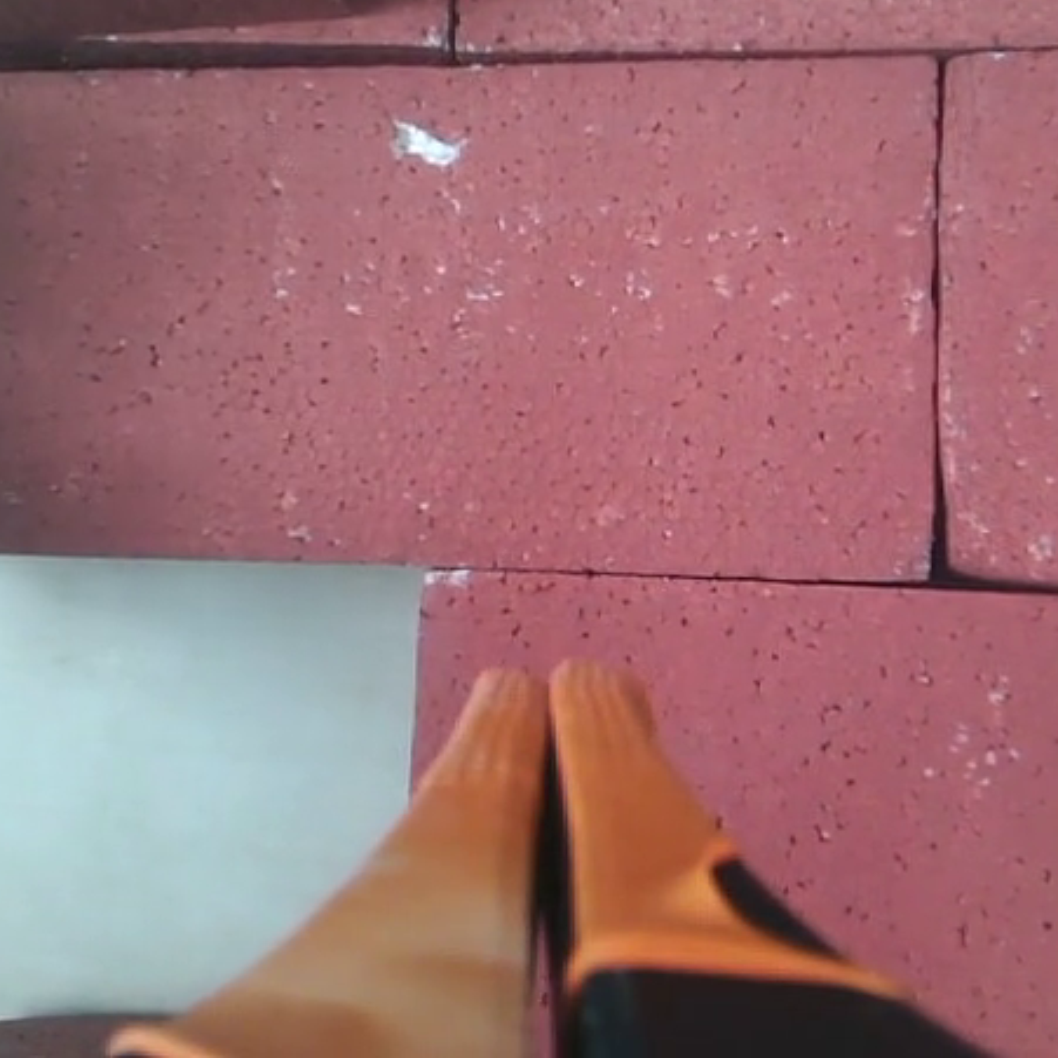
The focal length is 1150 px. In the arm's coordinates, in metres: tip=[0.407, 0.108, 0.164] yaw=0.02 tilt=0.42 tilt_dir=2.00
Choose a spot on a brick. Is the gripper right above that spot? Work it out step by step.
Brick: at (554, 317)
Spot straight below the gripper: (651, 611)
Error right in the picture ≈ -0.024 m
Error up in the picture ≈ 0.065 m
Picture right, in the arm's axes = (cos(yaw), sin(yaw)) = (cos(0.02), sin(0.02)) = (1.000, 0.020)
Picture up, in the arm's axes = (-sin(yaw), cos(yaw)) = (-0.020, 1.000)
Move = error right · picture right + error up · picture up = -0.024 · (1.000, 0.020) + 0.065 · (-0.020, 1.000) = (-0.025, 0.065) m
Goal = tip + move = (0.407, 0.108) + (-0.025, 0.065) = (0.382, 0.173) m
Length of the move = √((-0.025)² + 0.065²) = 0.070 m
Lined up (within 0.02 m)? 0.070 ≥ 0.02, so no
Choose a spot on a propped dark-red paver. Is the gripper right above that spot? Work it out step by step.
Propped dark-red paver: at (1035, 801)
Spot straight below the gripper: (651, 611)
Error right in the picture ≈ 0.080 m
Error up in the picture ≈ -0.036 m
Picture right, in the arm's axes = (cos(yaw), sin(yaw)) = (cos(0.02), sin(0.02)) = (1.000, 0.020)
Picture up, in the arm's axes = (-sin(yaw), cos(yaw)) = (-0.020, 1.000)
Move = error right · picture right + error up · picture up = 0.080 · (1.000, 0.020) + (-0.036) · (-0.020, 1.000) = (0.081, -0.034) m
Goal = tip + move = (0.407, 0.108) + (0.081, -0.034) = (0.488, 0.074) m
Length of the move = √(0.081² + (-0.034)²) = 0.088 m
Lined up (within 0.02 m)? 0.088 ≥ 0.02, so no
